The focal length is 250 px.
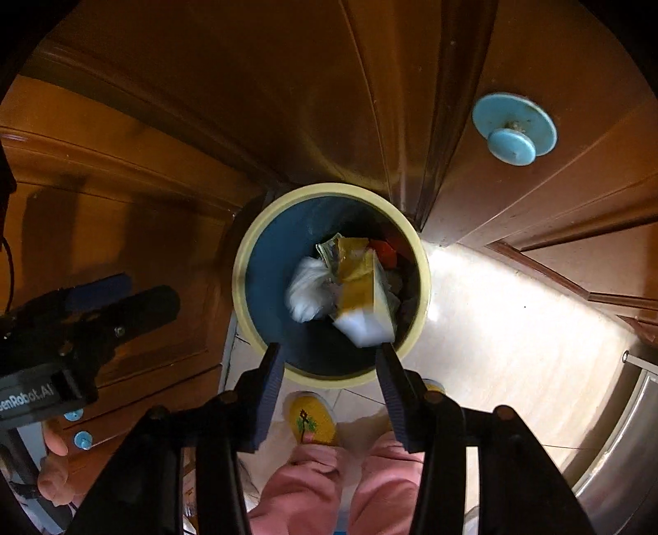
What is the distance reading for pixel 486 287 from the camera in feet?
1.415

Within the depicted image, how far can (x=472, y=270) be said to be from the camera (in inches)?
17.20

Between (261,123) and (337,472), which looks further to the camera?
(337,472)

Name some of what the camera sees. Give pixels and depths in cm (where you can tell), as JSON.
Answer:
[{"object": "blue knob", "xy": [512, 134], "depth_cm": 5.5}, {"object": "carton", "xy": [362, 296]}]

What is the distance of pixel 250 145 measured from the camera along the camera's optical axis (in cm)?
25.0

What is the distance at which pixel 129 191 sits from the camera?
217 millimetres

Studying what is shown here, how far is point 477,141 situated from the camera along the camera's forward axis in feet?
0.300

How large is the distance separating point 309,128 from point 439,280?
1.267 ft

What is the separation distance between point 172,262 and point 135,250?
74 millimetres

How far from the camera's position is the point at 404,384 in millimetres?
87

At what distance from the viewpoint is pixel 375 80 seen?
0.088 meters

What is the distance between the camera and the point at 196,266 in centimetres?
38.1

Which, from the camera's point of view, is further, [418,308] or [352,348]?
[352,348]

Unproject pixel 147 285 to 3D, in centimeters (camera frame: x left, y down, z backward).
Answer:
(25.9, 0.4, -29.0)

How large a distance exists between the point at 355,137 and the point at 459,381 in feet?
1.670

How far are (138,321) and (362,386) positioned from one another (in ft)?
1.678

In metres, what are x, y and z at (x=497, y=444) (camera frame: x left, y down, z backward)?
(-0.052, 0.050, -0.053)

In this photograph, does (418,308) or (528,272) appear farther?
(528,272)
